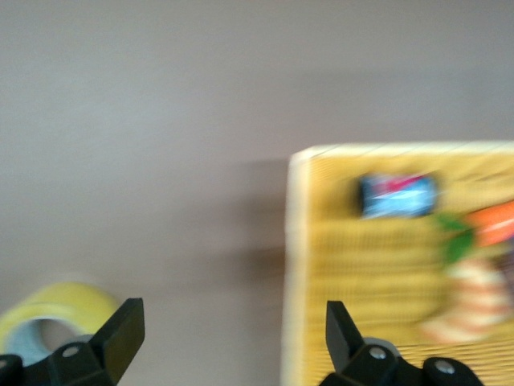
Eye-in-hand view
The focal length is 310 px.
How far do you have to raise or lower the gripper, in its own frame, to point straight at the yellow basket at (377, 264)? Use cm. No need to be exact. down 5 cm
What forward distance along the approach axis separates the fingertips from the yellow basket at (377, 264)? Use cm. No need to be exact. 21 cm
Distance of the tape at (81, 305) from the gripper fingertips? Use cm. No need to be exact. 25 cm
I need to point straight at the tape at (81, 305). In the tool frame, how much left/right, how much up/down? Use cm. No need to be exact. left 18 cm / down 8 cm
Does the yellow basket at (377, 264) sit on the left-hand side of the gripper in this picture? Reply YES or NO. NO
